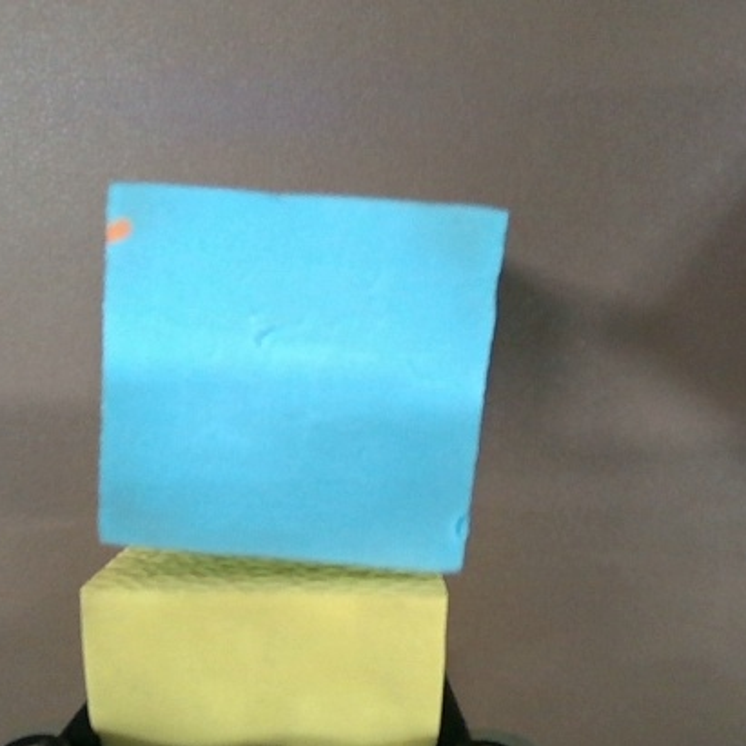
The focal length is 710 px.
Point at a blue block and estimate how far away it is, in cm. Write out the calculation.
Location: (296, 358)
Opposite edges: (104, 364), (482, 390)
Size in the image = √((482 − 104)² + (390 − 364)²) = 379 px
Physical size ≈ 5.8 cm
Depth = focal length × physical size ÷ size in the image = 710 × 5.8 ÷ 379 = 10.9 cm
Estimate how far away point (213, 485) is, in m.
0.11
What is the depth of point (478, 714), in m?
0.18
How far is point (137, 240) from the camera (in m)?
0.10
